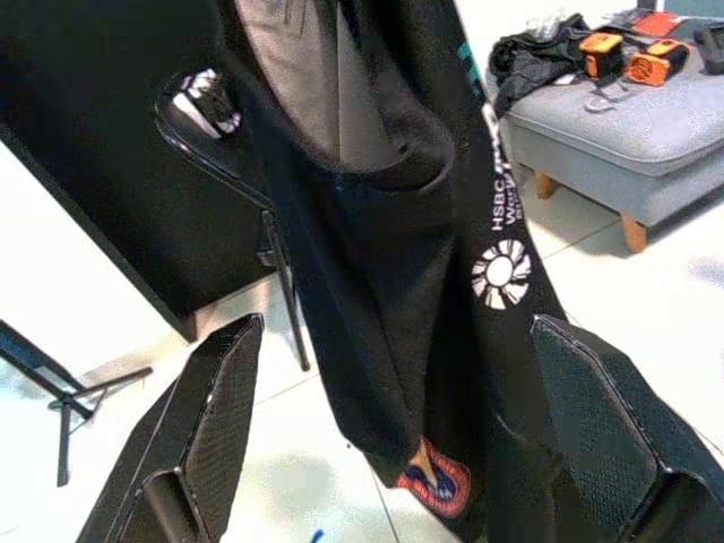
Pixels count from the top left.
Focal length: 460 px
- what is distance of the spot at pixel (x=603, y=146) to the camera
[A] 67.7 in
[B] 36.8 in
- B
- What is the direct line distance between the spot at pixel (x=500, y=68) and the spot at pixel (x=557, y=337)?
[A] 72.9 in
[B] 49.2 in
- B
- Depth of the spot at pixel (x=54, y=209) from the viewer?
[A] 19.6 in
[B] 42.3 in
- B
